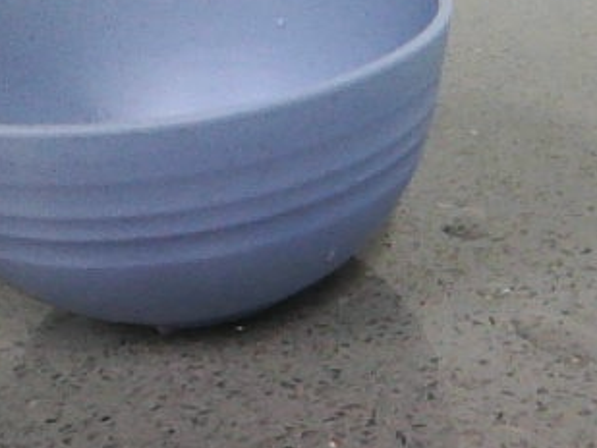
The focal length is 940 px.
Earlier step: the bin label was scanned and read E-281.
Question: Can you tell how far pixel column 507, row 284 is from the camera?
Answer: 0.255 metres.

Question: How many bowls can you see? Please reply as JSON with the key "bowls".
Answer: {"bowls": 1}

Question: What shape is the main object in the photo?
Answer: It is rounded and open at the top, curving inward toward its base.

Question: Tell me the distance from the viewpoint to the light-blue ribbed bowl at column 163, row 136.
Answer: 0.181 metres.

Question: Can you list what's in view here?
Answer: A blue bowl on a speckled grey surface

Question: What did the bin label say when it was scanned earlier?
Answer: It read E-281

